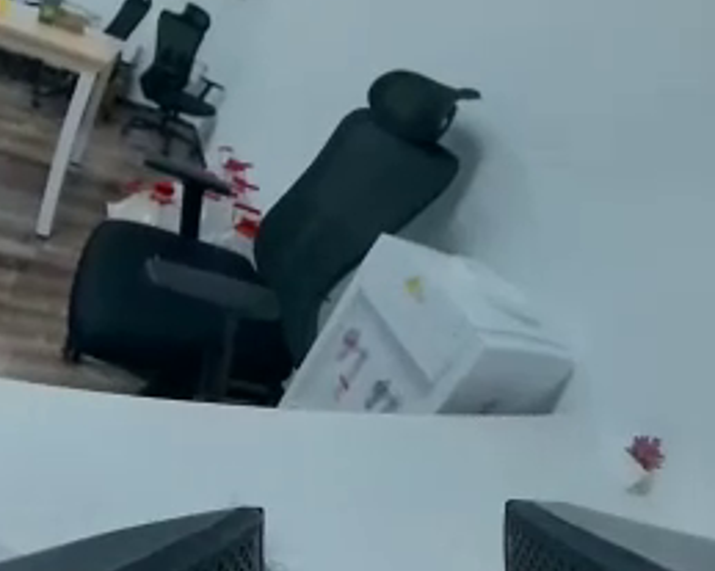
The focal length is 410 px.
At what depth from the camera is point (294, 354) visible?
101.8 centimetres

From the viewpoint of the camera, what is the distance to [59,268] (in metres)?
1.492

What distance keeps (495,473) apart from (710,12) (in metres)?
0.931

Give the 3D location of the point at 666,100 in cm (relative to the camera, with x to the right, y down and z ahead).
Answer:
(57.6, -35.6, 63.9)

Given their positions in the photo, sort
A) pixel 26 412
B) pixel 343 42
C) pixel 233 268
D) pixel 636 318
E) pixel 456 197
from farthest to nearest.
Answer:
pixel 343 42
pixel 233 268
pixel 456 197
pixel 636 318
pixel 26 412

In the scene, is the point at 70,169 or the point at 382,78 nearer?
the point at 382,78

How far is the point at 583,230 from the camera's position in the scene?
0.738 m

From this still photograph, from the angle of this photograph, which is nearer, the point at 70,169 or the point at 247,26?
the point at 70,169

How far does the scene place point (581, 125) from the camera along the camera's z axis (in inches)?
30.81

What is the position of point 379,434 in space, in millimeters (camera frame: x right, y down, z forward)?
(20, 140, 380)

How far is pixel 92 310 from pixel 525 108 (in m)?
1.045

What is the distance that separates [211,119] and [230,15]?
1264 mm

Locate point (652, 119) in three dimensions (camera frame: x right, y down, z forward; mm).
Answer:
(553, -320, 658)

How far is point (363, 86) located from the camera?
154.9 centimetres

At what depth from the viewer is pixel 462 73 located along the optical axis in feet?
3.657

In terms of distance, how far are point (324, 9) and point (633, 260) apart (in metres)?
2.225

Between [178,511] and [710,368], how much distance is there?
706 millimetres

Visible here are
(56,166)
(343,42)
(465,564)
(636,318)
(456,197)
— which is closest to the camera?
(465,564)

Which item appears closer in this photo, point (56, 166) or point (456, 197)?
point (456, 197)

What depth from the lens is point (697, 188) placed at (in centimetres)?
57.6

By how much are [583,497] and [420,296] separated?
35.3cm

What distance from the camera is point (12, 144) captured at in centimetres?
206.2

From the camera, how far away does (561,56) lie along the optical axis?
0.854 metres
